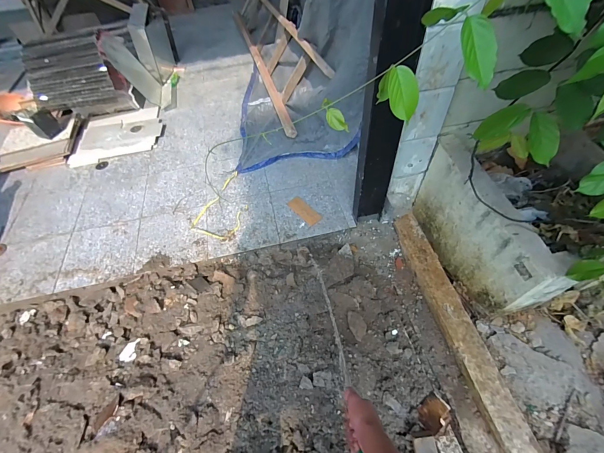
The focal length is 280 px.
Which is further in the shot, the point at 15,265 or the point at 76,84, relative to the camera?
the point at 76,84

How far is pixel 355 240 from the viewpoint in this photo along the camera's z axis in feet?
5.031

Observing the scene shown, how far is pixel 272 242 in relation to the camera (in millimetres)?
1505

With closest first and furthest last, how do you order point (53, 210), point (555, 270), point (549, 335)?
1. point (555, 270)
2. point (549, 335)
3. point (53, 210)

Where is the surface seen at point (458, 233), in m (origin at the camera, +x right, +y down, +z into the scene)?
(0.731, 0.033, 1.292)

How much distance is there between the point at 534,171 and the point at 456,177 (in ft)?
1.420

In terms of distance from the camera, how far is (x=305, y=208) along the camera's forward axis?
5.323 ft

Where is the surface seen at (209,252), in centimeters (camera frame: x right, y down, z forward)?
(-50.0, 14.1, 148.9)

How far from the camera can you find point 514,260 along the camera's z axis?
1.014 meters

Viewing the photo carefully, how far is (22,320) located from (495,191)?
2.224m

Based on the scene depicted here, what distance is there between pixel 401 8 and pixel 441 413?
1415 mm

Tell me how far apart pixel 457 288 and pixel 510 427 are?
1.755 feet

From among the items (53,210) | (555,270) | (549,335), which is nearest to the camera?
(555,270)

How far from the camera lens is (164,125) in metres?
2.146

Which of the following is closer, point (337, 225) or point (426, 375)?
point (426, 375)

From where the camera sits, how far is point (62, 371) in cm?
123.1

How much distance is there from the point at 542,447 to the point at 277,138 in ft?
6.655

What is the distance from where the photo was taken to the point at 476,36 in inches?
19.15

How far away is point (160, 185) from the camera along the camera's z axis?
180.2cm

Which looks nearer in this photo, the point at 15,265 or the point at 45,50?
the point at 15,265

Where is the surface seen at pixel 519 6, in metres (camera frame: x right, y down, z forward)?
(0.763, -0.772, 0.972)

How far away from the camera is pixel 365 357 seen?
119.5cm

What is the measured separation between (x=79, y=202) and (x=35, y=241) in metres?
0.309
